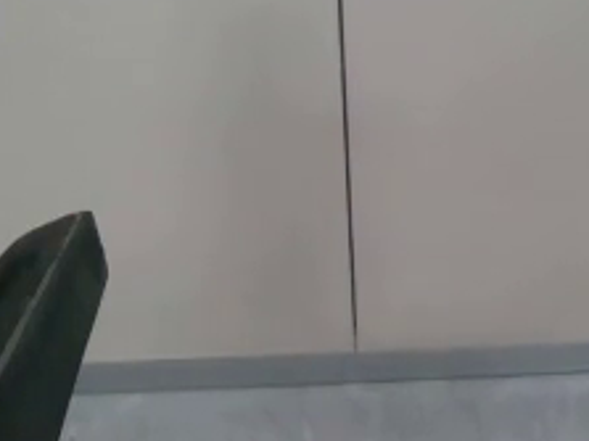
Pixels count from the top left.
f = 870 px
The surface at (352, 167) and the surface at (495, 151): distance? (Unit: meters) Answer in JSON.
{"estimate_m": 0.112}
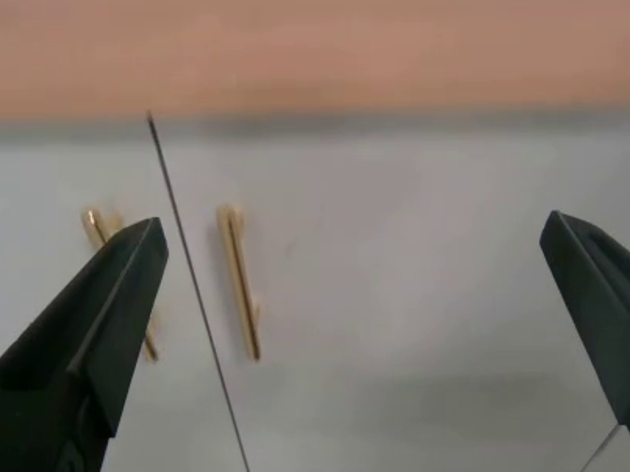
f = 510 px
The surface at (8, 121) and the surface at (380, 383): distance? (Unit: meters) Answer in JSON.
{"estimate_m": 0.348}
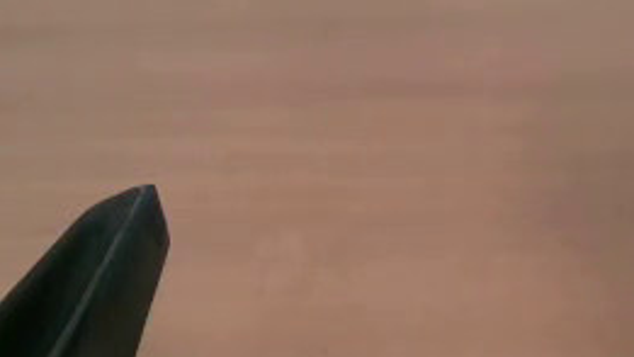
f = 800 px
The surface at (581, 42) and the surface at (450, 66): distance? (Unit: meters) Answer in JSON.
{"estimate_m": 0.113}
